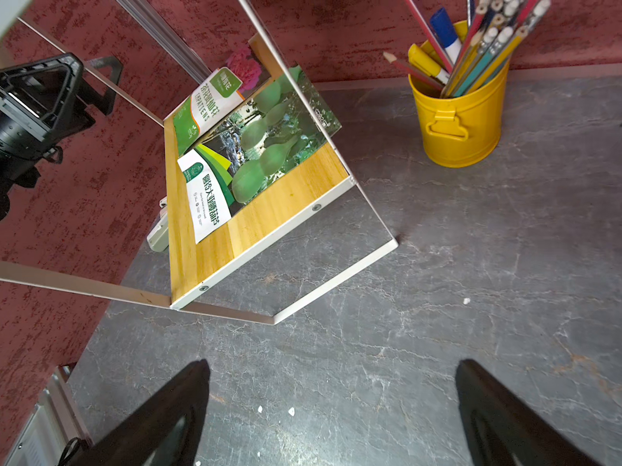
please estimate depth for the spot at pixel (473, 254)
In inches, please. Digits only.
11.2
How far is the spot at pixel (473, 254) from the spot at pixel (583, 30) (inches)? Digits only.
10.9
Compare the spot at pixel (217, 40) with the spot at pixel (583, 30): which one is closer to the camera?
spot at pixel (583, 30)
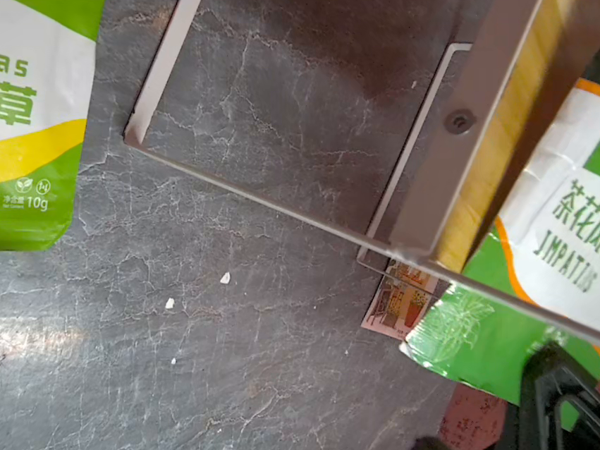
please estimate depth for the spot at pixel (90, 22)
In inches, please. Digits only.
7.6
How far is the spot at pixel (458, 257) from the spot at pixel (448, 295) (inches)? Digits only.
1.2
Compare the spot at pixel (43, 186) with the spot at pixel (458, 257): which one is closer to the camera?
spot at pixel (458, 257)
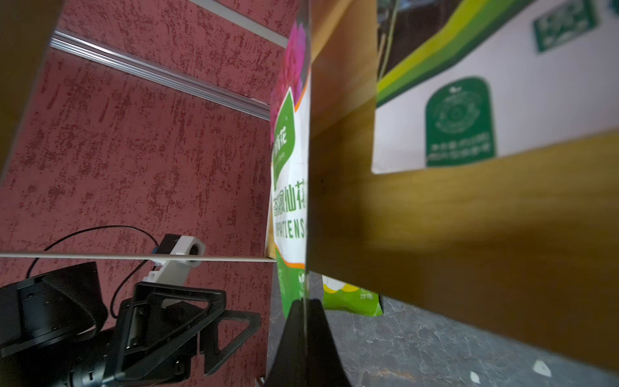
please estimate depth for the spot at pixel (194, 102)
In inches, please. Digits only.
24.9
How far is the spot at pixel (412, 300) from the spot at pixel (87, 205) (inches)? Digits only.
25.7
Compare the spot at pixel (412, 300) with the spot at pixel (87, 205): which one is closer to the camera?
spot at pixel (412, 300)
